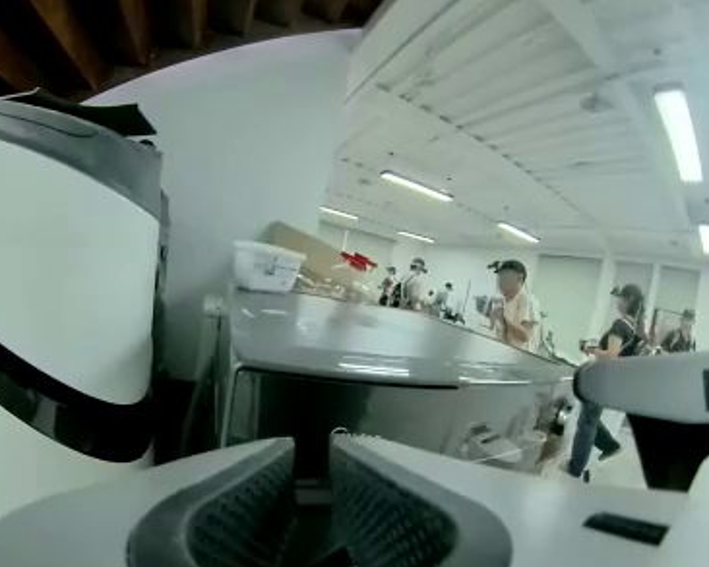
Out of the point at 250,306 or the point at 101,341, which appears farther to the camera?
the point at 250,306

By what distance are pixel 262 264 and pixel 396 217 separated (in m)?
5.262

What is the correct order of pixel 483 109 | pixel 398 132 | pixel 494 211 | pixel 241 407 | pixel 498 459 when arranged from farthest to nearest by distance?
1. pixel 494 211
2. pixel 398 132
3. pixel 483 109
4. pixel 498 459
5. pixel 241 407

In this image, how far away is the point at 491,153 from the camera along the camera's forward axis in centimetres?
322.0

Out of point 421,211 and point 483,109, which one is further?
point 421,211

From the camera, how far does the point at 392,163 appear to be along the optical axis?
412.5 centimetres

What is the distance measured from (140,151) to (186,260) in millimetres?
1211

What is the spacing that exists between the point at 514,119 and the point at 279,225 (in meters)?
2.439

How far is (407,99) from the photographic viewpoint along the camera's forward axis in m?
2.582

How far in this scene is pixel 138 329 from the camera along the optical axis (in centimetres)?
35.8

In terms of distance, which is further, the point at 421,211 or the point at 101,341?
the point at 421,211

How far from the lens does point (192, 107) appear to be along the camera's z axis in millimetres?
1277

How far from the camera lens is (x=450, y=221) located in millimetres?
5646

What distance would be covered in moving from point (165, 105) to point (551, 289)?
22.826 ft

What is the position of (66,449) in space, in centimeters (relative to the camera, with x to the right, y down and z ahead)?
(-34.9, 20.5, 22.3)

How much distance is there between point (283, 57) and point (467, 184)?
348.1cm

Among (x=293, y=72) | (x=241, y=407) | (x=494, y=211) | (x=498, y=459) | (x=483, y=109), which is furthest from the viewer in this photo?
(x=494, y=211)

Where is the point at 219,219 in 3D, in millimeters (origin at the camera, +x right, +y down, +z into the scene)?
(-724, -359, 1470)

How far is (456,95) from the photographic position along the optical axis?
2357mm

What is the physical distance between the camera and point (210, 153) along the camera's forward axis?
137.7 cm

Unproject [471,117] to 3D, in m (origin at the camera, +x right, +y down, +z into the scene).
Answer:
(1.170, -1.622, 2.622)

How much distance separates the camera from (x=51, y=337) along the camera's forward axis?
221 millimetres

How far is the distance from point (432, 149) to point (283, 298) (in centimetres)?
356.0
